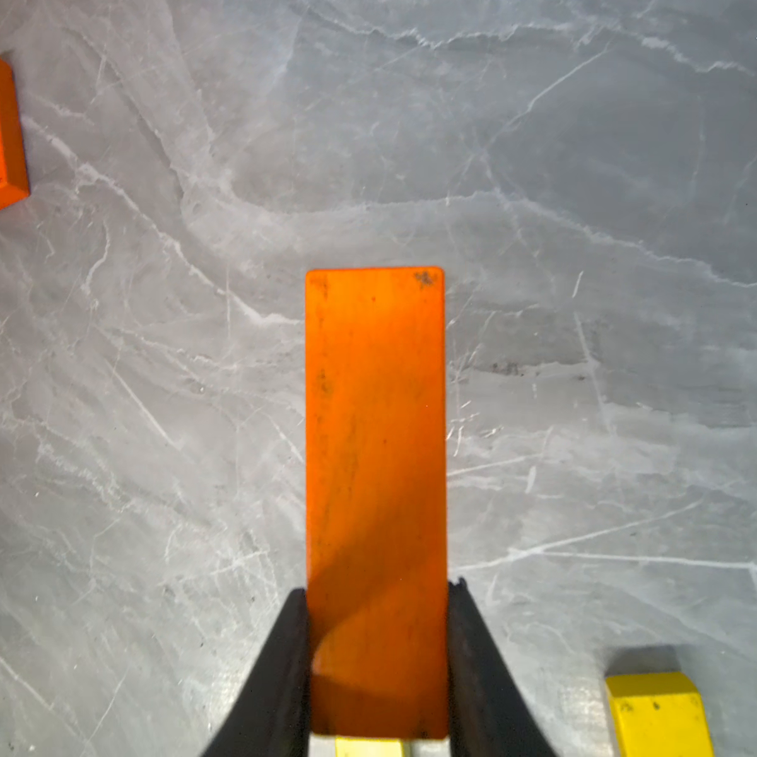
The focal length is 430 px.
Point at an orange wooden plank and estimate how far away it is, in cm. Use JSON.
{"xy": [376, 311], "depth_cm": 8.5}
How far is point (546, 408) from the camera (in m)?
0.187
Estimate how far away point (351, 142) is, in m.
0.221
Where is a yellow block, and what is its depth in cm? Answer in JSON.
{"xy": [658, 713], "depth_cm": 15.6}
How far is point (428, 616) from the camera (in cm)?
8.5
